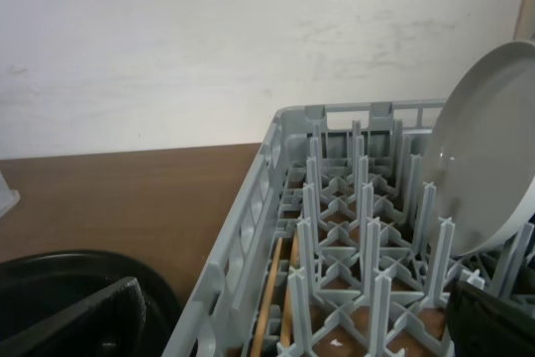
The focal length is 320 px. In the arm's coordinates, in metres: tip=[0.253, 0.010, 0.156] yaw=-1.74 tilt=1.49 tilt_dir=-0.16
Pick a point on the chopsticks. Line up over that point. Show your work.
Chopsticks: at (266, 307)
Where the gripper would land: below the picture
Gap right in the picture ≈ -0.039 m
Gap up in the picture ≈ 0.119 m
Picture right, in the arm's axes = (cos(yaw), sin(yaw)) = (cos(-1.74), sin(-1.74)) = (-0.168, -0.986)
Picture up, in the arm's axes = (-sin(yaw), cos(yaw)) = (0.986, -0.168)
Move = gap right × picture right + gap up × picture up = -0.039 × (-0.168, -0.986) + 0.119 × (0.986, -0.168) = (0.124, 0.018) m
Goal = tip + move = (0.253, 0.010) + (0.124, 0.018) = (0.377, 0.028) m
Distance to move = √(0.124² + 0.018²) = 0.125 m
Lined up before the move (within 0.02 m)? 0.125 ≥ 0.02, so no
